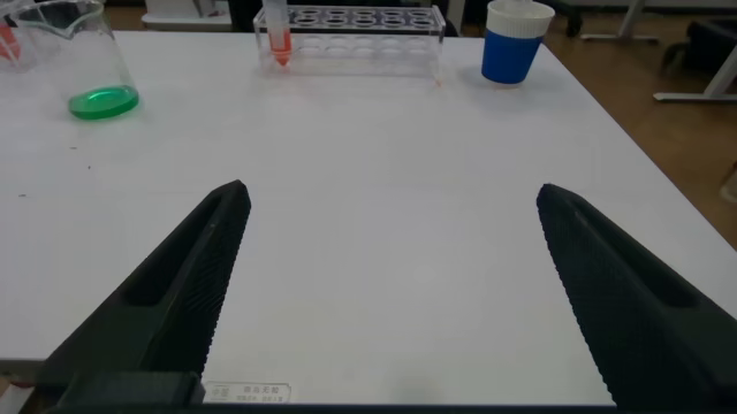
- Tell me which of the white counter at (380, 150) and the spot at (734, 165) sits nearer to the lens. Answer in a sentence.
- The nearer one is the white counter at (380, 150).
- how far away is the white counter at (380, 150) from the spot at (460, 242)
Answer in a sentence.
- That's roughly 138mm.
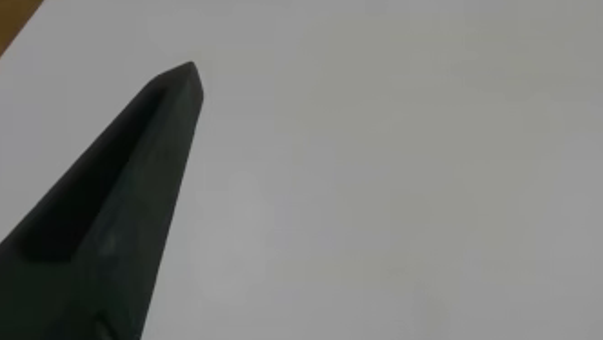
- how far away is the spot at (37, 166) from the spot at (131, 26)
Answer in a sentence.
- That's roughly 123mm.
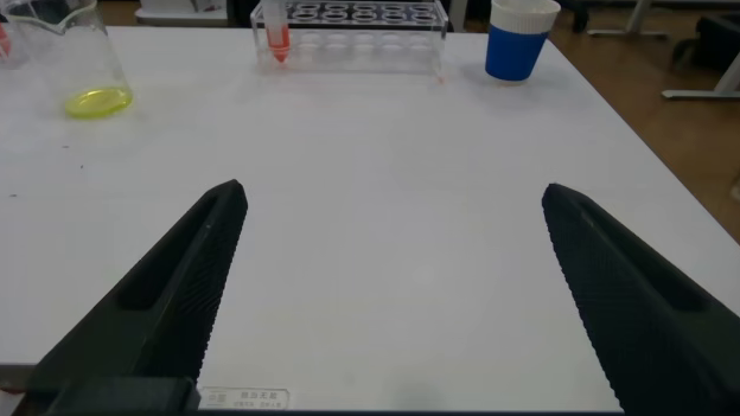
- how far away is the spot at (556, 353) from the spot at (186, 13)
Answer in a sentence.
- That's roughly 2327mm.
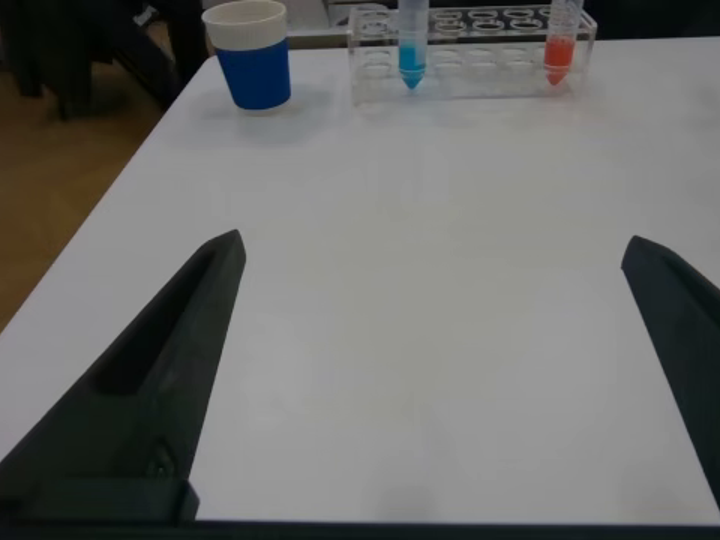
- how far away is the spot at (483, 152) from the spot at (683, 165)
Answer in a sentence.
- That's roughly 166mm.
